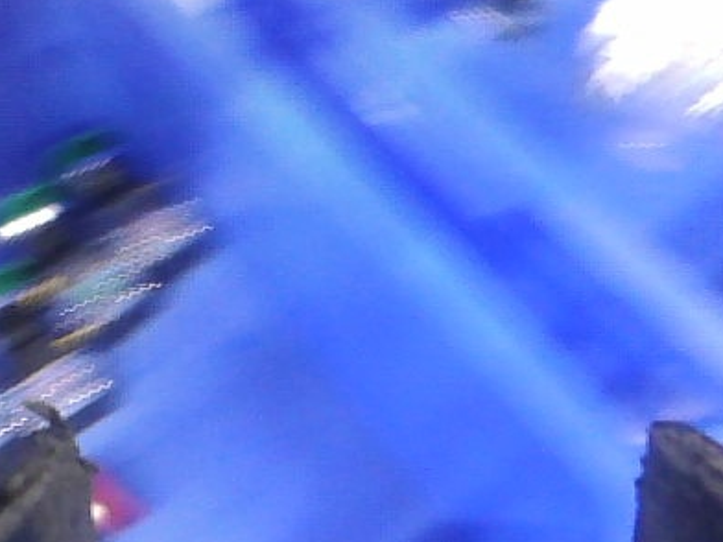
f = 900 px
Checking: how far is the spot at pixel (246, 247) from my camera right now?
16 inches
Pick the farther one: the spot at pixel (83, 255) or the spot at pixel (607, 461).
the spot at pixel (83, 255)
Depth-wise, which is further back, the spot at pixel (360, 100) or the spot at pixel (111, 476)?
the spot at pixel (111, 476)
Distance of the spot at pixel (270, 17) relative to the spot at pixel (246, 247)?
4 inches
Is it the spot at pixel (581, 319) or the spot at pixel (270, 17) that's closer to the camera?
the spot at pixel (581, 319)
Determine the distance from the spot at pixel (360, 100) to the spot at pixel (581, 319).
4 inches
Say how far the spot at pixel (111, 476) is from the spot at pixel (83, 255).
4 inches
